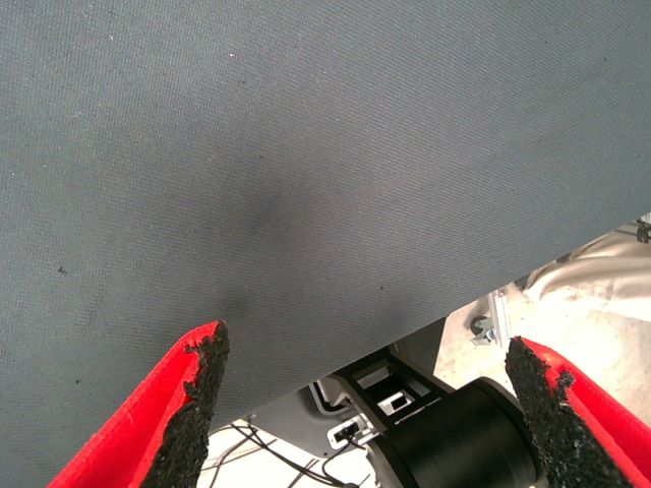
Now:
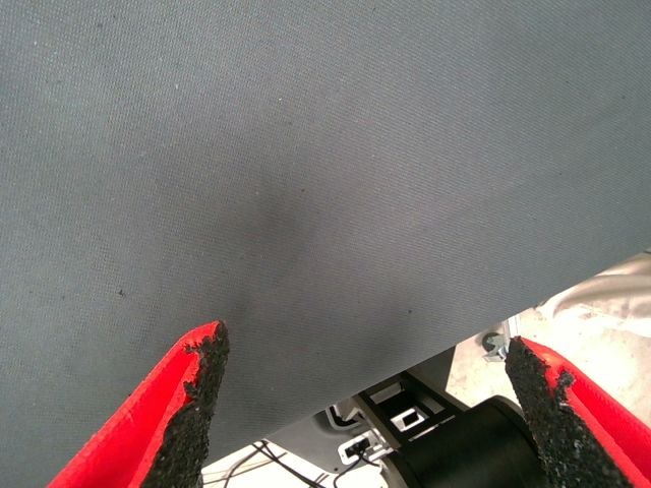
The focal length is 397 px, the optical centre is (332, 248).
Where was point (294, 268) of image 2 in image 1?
[255, 243]
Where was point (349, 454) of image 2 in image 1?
[338, 439]
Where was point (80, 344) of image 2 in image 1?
[18, 327]
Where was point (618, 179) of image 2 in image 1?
[600, 147]
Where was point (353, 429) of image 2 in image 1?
[342, 414]
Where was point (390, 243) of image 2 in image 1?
[358, 215]
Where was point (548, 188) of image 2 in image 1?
[527, 157]
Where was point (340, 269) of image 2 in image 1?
[305, 243]
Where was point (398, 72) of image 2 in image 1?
[362, 27]
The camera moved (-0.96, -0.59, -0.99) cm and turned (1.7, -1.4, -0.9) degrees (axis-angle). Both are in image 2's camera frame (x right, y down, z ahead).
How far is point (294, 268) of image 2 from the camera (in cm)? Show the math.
In image 1: (255, 243)
Lens distortion: small
Corrected for the turn = (255, 243) rotated by (-1.7, 1.4, 0.9) degrees = (265, 254)
Shift in x = 265 - 294 = -29 px
Pixels from centre = 265 - 332 = -67 px
Depth = (focal length · move right - pixels from centre · move ahead) / shift = (397 · (-0.96) - (-67) · (-0.99)) / (-29) = (-381.12 - 66.33) / (-29) = -447.45 / (-29) = 15.4 cm
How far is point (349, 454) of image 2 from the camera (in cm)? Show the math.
In image 1: (338, 439)
Lens distortion: small
Corrected for the turn = (338, 439) rotated by (-1.7, 1.4, 0.9) degrees = (345, 454)
Shift in x = 345 - 349 = -4 px, too small to triangulate
Depth ≈ 84.1 cm
